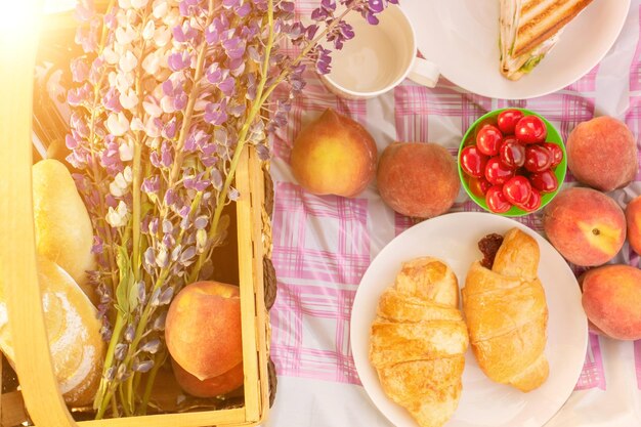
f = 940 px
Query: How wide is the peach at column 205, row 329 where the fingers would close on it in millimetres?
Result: 70 mm
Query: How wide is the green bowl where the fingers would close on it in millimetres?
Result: 95 mm
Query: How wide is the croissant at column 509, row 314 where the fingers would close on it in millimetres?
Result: 69 mm
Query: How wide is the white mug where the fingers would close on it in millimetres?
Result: 89 mm
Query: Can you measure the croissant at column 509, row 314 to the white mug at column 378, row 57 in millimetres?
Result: 255 mm
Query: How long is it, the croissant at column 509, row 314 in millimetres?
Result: 130 mm
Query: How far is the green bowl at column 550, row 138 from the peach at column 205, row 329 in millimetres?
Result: 359 mm
